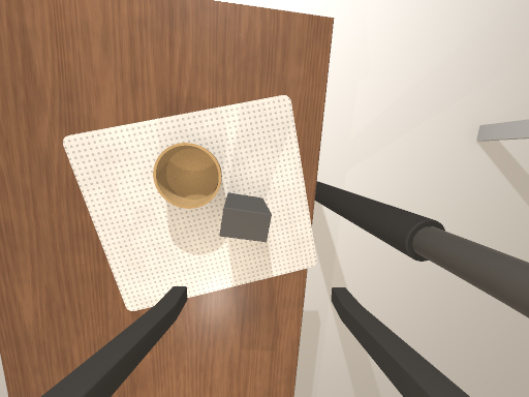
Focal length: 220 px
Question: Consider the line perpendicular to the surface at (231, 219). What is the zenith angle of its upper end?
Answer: 0 degrees

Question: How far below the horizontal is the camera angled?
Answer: 77 degrees

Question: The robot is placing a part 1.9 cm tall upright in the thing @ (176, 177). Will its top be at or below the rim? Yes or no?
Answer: Yes

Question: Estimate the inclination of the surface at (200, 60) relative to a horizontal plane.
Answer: 0 degrees

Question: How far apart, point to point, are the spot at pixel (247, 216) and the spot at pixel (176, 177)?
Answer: 16.6 cm

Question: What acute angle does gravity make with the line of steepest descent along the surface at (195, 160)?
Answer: 90 degrees

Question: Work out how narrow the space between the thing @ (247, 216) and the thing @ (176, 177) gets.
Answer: 1.6 cm

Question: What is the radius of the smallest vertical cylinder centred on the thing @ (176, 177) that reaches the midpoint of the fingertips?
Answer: 10.6 cm

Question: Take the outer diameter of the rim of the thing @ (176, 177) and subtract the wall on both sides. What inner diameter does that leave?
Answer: 9.4 cm

